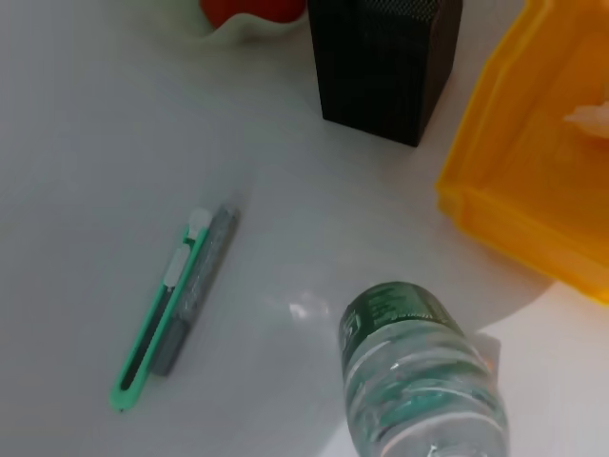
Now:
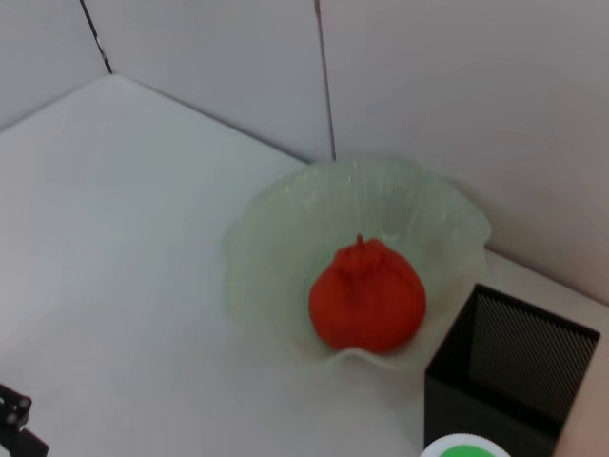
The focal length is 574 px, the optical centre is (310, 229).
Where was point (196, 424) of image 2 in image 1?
[102, 127]
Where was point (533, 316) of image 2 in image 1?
out of view
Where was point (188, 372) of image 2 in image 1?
[85, 85]
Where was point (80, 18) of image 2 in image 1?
out of view
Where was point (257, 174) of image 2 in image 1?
out of view
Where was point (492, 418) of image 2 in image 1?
[372, 28]
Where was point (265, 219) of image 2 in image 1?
out of view
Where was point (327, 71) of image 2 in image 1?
out of view
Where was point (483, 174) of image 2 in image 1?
out of view
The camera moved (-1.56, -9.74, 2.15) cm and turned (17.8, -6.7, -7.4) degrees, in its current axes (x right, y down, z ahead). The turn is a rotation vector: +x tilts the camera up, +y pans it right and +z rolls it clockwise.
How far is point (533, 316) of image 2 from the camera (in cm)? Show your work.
Match in image 1: out of view, so can't triangulate
Estimated depth ≈ 33.6 cm
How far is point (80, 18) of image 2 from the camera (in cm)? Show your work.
Match in image 1: out of view, so can't triangulate
Estimated depth ≈ 76.1 cm
